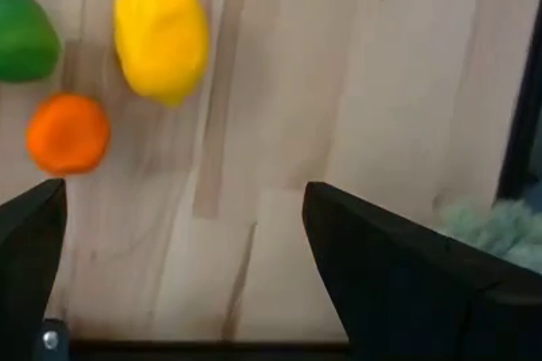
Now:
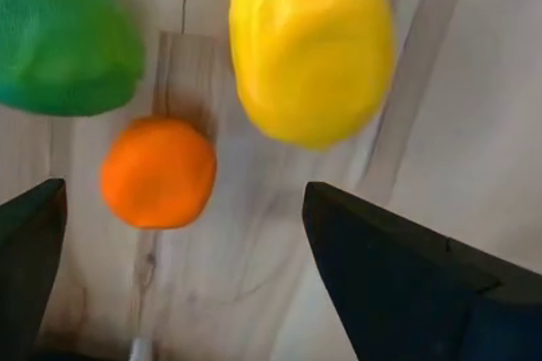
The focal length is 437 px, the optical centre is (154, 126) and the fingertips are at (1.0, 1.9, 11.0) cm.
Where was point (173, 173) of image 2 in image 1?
[82, 126]
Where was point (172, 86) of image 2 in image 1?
[75, 77]
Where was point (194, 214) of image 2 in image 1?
[97, 158]
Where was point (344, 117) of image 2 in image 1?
[189, 72]
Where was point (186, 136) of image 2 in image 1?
[89, 102]
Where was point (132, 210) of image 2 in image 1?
[52, 154]
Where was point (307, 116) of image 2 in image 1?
[170, 70]
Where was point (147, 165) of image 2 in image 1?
[63, 119]
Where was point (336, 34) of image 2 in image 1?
[179, 21]
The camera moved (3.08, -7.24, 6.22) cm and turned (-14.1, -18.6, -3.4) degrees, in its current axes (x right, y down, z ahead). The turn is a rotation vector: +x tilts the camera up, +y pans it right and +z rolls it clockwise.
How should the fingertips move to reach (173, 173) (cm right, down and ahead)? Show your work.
In image 1: (82, 126)
Lens distortion: small
Corrected for the turn = (82, 126) rotated by (14.1, 18.6, 3.4) degrees = (229, 15)
Parallax in y = 15 − 173 = -158 px
Pixels from centre = 15 − 126 = -111 px
Depth = (focal length × move down − pixels from centre × move ahead) / parallax = (437 × (-7.24) − (-111) × 6.22) / (-158) = (-3163.88 − (-690.42)) / (-158) = -2473.46 / (-158) = 15.7 cm
Right of the camera = (x − centre x) × depth / focal length = (173 − 154) × 15.7 / 437 = 0.7 cm
Down from the camera = (y − centre y) × depth / focal length = (173 − 126) × 15.7 / 437 = 1.7 cm
From the fingertips = (right, down, depth) − fingertips = (0.7, 1.7, 15.7) − (1.0, 1.9, 11.0) = (-0.3, -0.2, 4.7) cm
If I closed now, would that point be between the fingertips? no
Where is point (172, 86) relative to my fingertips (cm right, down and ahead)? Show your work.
In image 1: (75, 77)
Lens distortion: small
Corrected for the turn = (75, 77) rotated by (14.1, 18.6, 3.4) degrees = (225, -38)
Parallax in y = -38 − 86 = -124 px
Pixels from centre = -38 − 126 = -164 px
Depth = (focal length × move down − pixels from centre × move ahead) / parallax = (437 × (-7.24) − (-164) × 6.22) / (-124) = (-3163.88 − (-1020.08)) / (-124) = -2143.8 / (-124) = 17.3 cm
Right of the camera = (x − centre x) × depth / focal length = (172 − 154) × 17.3 / 437 = 0.7 cm
Down from the camera = (y − centre y) × depth / focal length = (86 − 126) × 17.3 / 437 = -1.6 cm
From the fingertips = (right, down, depth) − fingertips = (0.7, -1.6, 17.3) − (1.0, 1.9, 11.0) = (-0.3, -3.5, 6.3) cm
If I closed now, would that point be between the fingertips? no
